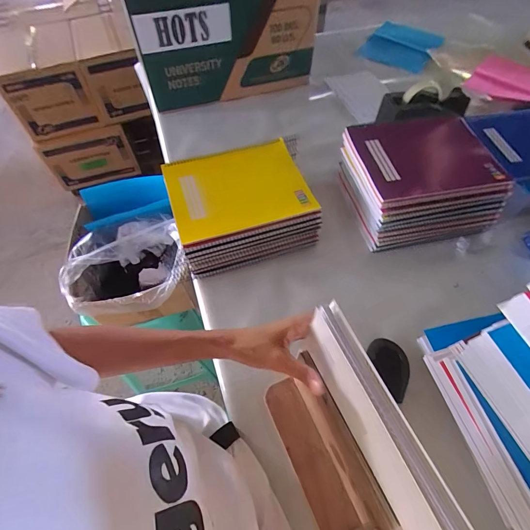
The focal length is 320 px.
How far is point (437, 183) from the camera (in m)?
0.579
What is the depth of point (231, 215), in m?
0.583
